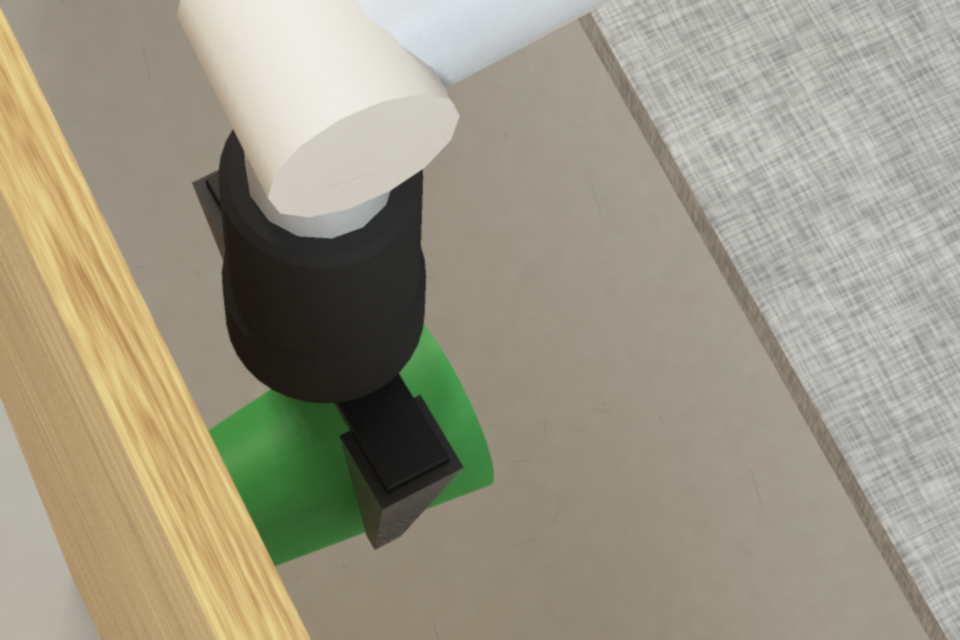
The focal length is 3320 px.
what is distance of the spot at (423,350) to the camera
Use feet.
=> Roughly 4.0 feet
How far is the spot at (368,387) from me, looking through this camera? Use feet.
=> Roughly 3.6 feet
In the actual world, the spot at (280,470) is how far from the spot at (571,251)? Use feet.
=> Roughly 3.4 feet
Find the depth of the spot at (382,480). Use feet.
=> Roughly 3.6 feet
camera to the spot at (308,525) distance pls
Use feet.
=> Roughly 4.0 feet
